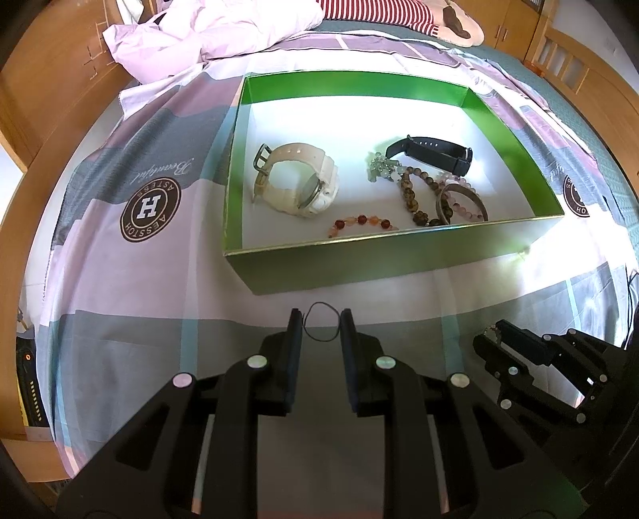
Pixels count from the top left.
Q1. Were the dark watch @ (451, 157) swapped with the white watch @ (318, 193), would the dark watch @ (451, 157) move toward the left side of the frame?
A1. yes

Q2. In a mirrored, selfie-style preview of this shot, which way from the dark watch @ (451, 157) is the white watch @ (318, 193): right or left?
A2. right

